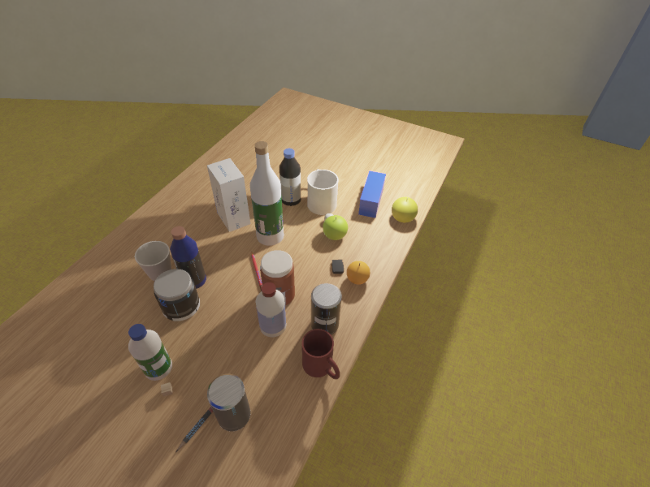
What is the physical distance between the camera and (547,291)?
2.10 m

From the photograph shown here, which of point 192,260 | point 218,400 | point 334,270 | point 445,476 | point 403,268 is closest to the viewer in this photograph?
point 218,400

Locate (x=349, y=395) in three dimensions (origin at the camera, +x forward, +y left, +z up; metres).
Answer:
(1.717, -0.101, -0.618)

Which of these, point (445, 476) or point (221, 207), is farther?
point (445, 476)

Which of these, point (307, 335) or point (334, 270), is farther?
point (334, 270)

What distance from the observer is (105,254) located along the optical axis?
3.681ft

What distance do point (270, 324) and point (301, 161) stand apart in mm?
667

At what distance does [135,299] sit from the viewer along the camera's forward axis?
103.0cm

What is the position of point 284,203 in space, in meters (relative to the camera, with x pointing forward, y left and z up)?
(1.267, 0.120, 0.120)

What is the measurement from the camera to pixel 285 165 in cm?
117.2

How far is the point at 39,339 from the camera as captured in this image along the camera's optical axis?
0.95 meters

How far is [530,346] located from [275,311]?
1461 mm

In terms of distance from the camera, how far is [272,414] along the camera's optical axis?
2.802 ft

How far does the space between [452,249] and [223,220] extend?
4.762ft

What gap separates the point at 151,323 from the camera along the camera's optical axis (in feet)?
3.24

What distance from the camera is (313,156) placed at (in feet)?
4.71

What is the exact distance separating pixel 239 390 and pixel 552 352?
162.3cm

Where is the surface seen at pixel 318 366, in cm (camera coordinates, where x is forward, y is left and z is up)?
(87.0, 1.4, -25.3)

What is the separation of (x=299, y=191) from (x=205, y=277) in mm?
371

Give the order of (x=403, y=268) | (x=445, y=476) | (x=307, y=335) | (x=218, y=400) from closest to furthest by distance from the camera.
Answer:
(x=218, y=400), (x=307, y=335), (x=445, y=476), (x=403, y=268)

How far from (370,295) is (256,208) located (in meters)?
0.36

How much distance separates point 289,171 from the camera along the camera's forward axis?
117.6 cm
